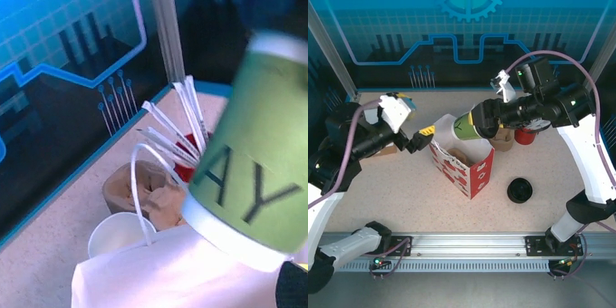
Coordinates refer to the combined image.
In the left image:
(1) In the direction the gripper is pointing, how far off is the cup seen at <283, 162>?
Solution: 72 mm
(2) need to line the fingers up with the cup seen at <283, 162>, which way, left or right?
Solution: right
